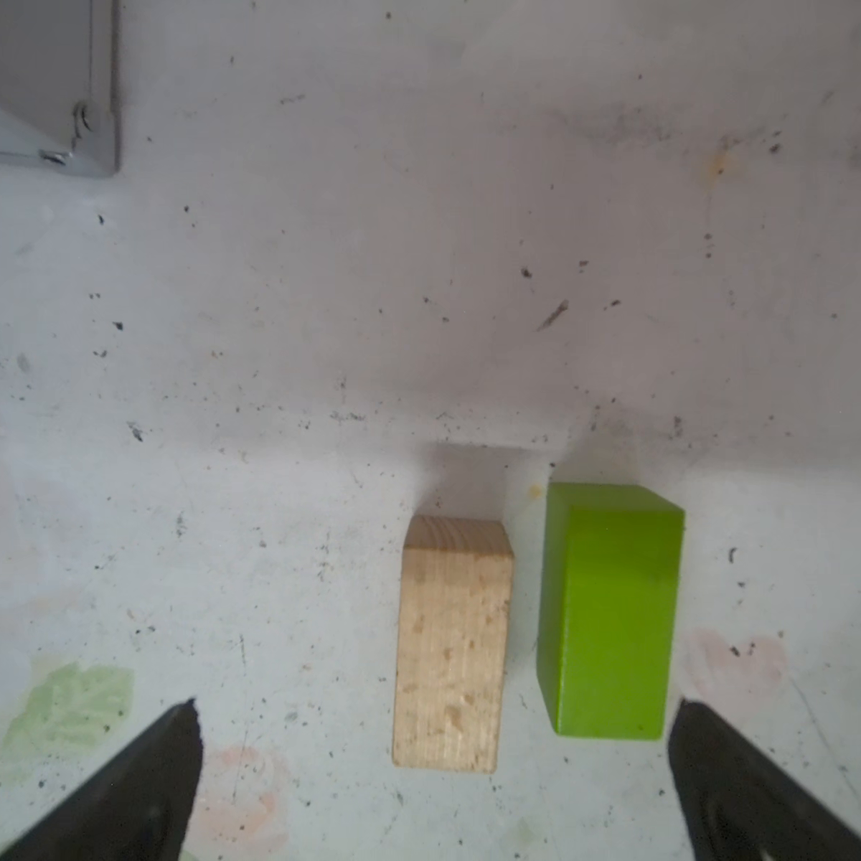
Prompt: Sideways distance, fingertips to the tan wood block located at [457, 554]? No need to be exact. Don't use digits.
Response: seven millimetres right

Prompt: how much further forward from the jaw tips to the tan wood block located at [457, 554]
No need to be exact. Don't use digits.
Response: thirty-nine millimetres

Prompt: quick one: wrist camera frame, up or down for the fingers to point at the tan wood block located at [457, 554]
Response: up

Prompt: How far away is the green block located at [615, 530] from the hand's fingertips? No need to be exact. Don't use digits.
Response: sixty-three millimetres

